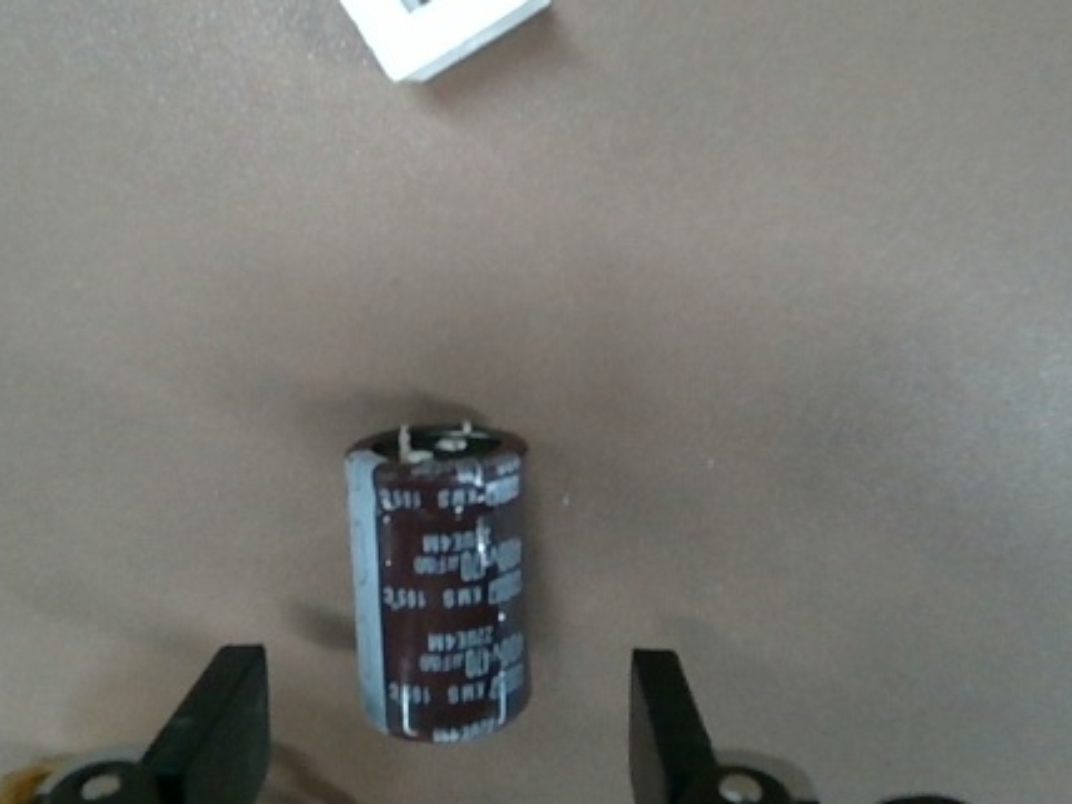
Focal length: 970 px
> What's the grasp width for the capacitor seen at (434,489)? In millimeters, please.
About 27 mm, judging by the image.
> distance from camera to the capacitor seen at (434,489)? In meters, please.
0.150 m or so.
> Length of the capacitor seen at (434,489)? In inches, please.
around 2.0 in
